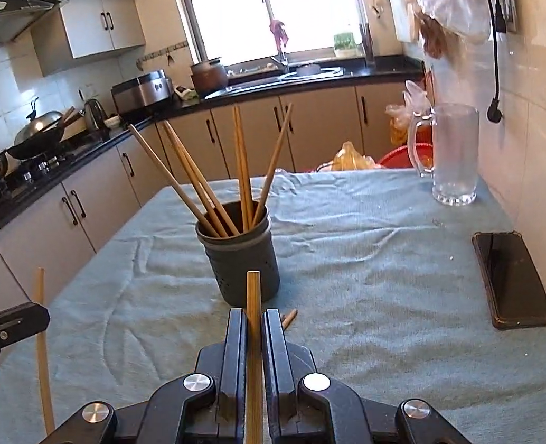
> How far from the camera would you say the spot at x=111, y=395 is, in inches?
That's 11.0 in.
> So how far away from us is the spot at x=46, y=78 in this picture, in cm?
Looks like 145.3 cm.
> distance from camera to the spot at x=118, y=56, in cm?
Looks like 200.0 cm.
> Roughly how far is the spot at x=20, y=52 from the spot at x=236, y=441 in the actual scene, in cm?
I'd say 209.6 cm.
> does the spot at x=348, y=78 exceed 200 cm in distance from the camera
nope
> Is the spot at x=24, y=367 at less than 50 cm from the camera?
yep
